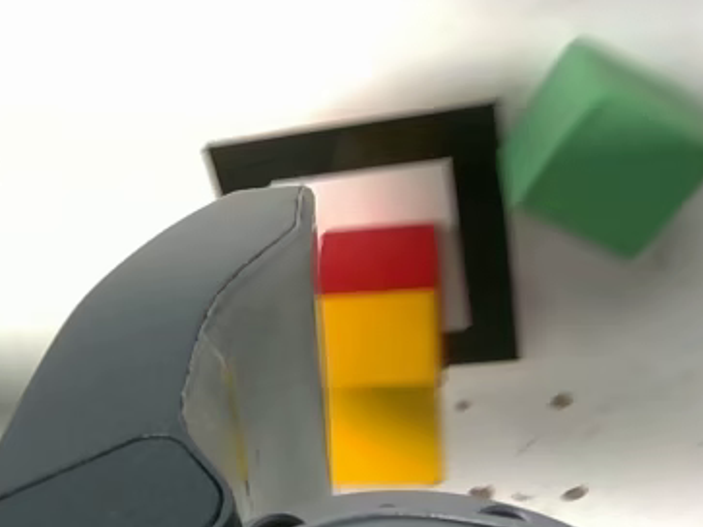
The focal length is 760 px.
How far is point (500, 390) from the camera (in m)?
0.30
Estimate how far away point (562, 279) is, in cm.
26.6
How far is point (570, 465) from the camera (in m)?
0.32
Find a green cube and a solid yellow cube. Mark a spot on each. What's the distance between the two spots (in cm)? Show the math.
Green cube: pixel (609, 152), depth ~ 19.4 cm
Solid yellow cube: pixel (380, 336), depth ~ 22.4 cm
Difference across the image ~ 7.5 cm
Depth difference = 22.4 - 19.4 = 3.0 cm
Total distance = sqrt(difference across the image**2 + depth difference**2) = sqrt(7.5**2 + 3.0**2) = 8.1 cm
